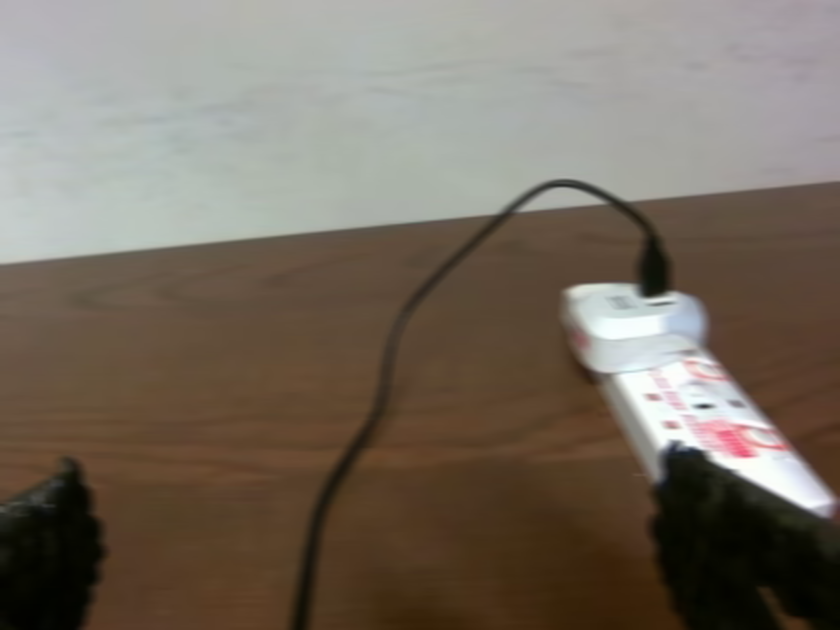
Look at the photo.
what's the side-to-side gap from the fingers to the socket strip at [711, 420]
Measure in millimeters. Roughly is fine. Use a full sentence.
Taken left-right from the claw, the socket strip at [711, 420] is located 174 millimetres right.

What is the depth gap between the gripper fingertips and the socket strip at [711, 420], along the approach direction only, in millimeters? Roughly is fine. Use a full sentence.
Looking down the gripper's axis, the fingertips are behind the socket strip at [711, 420] by 165 millimetres.

